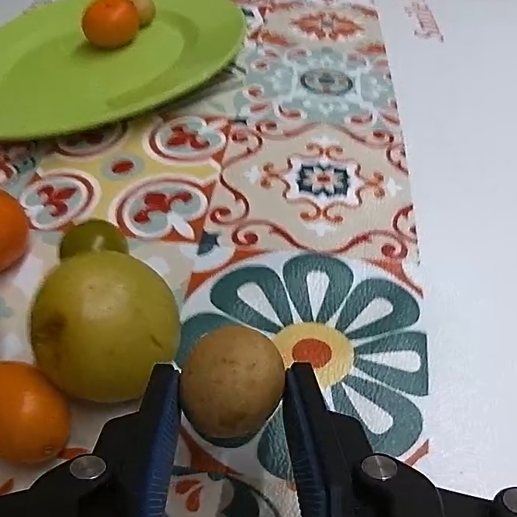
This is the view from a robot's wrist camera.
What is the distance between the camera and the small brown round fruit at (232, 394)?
The depth is 10.6 centimeters.
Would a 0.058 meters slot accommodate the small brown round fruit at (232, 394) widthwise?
Yes
